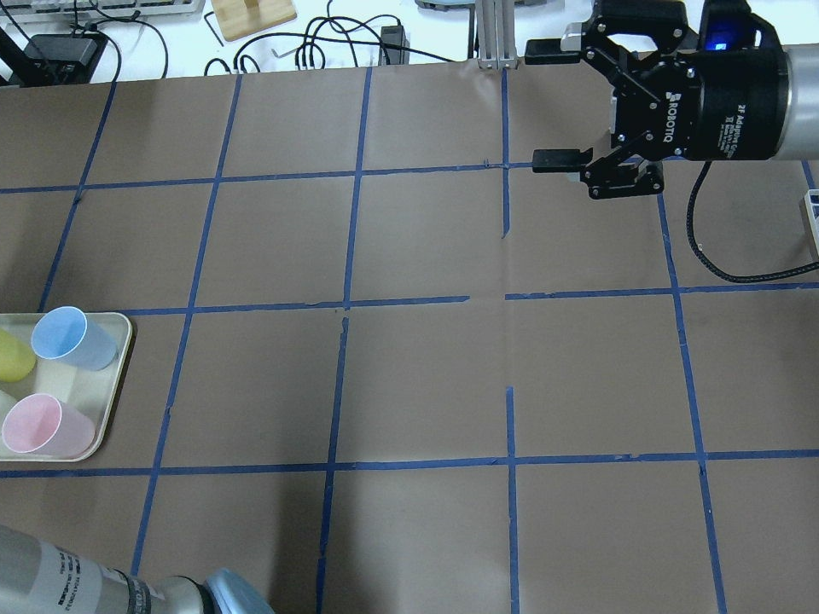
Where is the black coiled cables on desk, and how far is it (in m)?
(384, 31), 1.213 m
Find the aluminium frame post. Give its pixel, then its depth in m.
(496, 26), 0.988 m
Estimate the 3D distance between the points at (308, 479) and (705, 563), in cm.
51.5
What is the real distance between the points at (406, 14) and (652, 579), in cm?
114.0
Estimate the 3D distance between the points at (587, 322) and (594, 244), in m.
0.130
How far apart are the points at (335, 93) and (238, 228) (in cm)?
30.7
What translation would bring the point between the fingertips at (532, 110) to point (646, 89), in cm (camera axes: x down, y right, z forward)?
0.0, 7.4, -4.4
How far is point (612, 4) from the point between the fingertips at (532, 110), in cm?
9.5
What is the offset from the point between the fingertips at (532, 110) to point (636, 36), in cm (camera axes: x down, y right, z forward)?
-2.2, 6.0, -7.4
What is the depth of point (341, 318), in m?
0.885
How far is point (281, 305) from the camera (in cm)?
90.0
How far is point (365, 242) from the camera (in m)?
0.940
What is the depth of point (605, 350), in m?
0.840
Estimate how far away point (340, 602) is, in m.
0.723
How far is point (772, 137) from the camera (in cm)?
39.8
